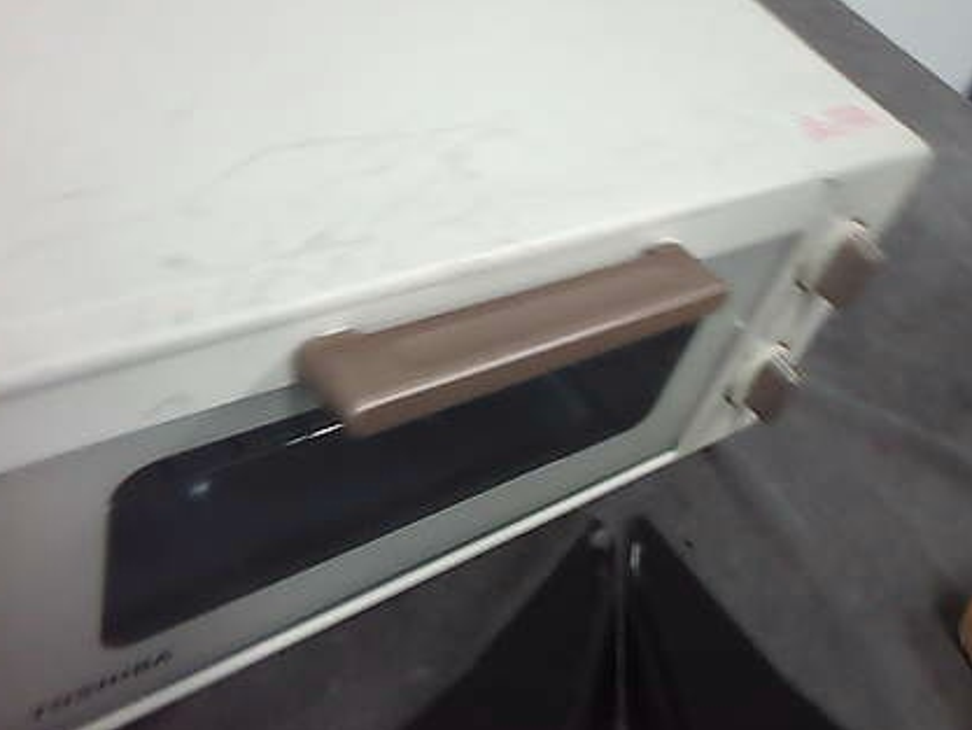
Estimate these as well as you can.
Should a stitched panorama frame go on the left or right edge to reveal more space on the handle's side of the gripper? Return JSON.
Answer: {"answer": "left"}
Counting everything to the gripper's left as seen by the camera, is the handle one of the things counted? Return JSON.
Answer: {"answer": "yes"}
